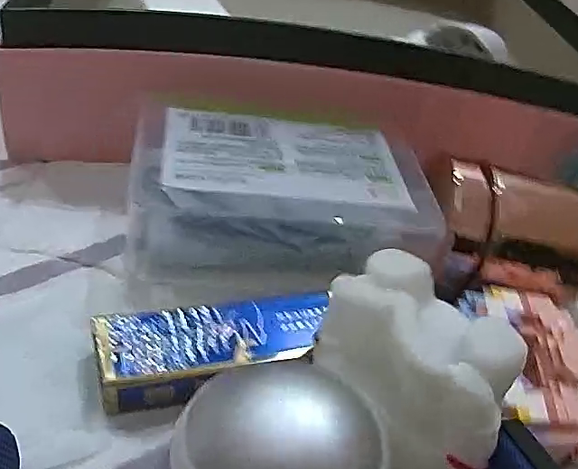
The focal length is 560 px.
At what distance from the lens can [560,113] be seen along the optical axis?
19.2 cm

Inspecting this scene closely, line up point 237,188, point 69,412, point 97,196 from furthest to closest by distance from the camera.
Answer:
point 97,196 → point 237,188 → point 69,412

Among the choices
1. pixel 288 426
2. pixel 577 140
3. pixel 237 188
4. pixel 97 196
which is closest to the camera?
pixel 288 426

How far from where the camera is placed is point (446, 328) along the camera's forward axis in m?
0.11

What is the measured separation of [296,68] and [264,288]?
71 mm

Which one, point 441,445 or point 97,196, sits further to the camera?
point 97,196

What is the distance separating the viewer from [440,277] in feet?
0.53

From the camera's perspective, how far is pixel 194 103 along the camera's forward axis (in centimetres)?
17.4

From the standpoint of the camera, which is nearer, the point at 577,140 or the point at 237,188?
the point at 237,188

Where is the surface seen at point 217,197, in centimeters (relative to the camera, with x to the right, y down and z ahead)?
(-1.9, -1.0, 14.4)

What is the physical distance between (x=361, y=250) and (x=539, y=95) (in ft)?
0.32

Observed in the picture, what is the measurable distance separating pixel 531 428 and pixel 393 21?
290 mm

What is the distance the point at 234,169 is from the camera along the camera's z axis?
15.2 centimetres

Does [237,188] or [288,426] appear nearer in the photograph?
[288,426]

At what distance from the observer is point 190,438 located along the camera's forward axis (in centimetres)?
9.8

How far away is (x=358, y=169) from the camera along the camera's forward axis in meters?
0.17

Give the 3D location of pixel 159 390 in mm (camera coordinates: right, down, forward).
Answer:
(-30, 36, 123)

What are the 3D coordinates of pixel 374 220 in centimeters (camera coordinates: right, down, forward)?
(2.3, -0.4, 15.2)

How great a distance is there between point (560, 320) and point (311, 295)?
75 millimetres

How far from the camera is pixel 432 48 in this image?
0.18m

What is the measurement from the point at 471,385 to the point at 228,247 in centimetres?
7.9

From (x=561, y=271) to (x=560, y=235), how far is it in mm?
12

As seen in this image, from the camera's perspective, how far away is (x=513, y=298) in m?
0.15
